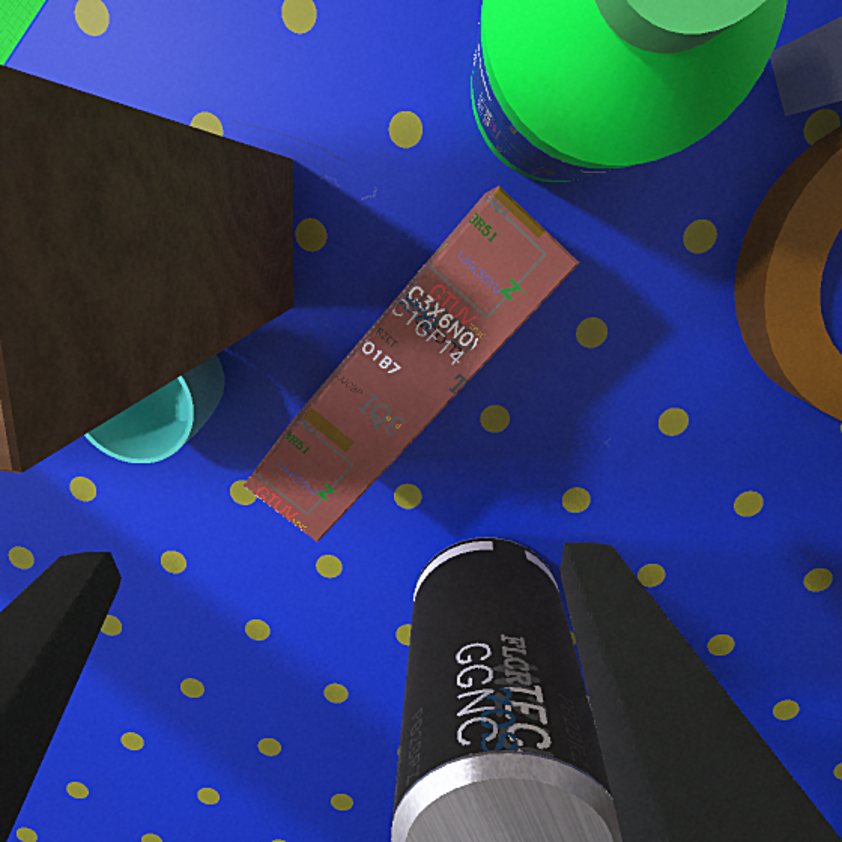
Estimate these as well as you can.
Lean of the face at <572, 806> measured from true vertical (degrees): 90 deg
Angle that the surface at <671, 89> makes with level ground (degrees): 54 deg
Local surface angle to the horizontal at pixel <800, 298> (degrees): 0 deg
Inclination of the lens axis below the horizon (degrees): 71 deg
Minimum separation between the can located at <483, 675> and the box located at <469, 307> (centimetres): 6 centimeters
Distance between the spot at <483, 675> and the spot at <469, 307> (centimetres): 11 centimeters
